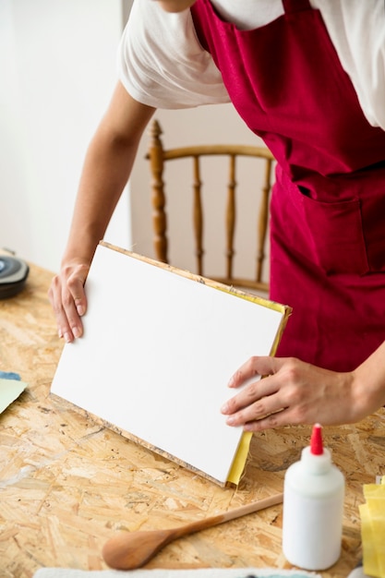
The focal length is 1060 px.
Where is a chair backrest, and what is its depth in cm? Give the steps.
Position in the image: (198, 205)
Endpoints: (155, 120), (266, 292)
Apparent size = √((266 - 155)² + (292 - 120)²) = 205 px
Real size ≈ 41.1 cm
Depth = focal length × real size / apparent size = 1060 × 41.1 / 205 = 212.5 cm
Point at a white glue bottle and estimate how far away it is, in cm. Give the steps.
Position in the image: (312, 509)
Endpoints: (310, 568), (316, 424)
Apparent size = √((316 - 310)² + (568 - 424)²) = 144 px
Real size ≈ 15.2 cm
Depth = focal length × real size / apparent size = 1060 × 15.2 / 144 = 111.9 cm
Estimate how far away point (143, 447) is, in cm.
133.5
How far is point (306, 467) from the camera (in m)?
1.11
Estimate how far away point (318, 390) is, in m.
1.25
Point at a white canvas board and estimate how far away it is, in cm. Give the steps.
Position in the image: (162, 357)
Endpoints: (90, 267), (238, 442)
Apparent size = √((238 - 90)² + (442 - 267)²) = 229 px
Real size ≈ 28.7 cm
Depth = focal length × real size / apparent size = 1060 × 28.7 / 229 = 132.8 cm
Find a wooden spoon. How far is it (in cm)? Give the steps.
Position in the image: (158, 538)
Endpoints: (104, 559), (282, 498)
Apparent size = √((282 - 104)² + (559 - 498)²) = 188 px
Real size ≈ 20.7 cm
Depth = focal length × real size / apparent size = 1060 × 20.7 / 188 = 116.7 cm
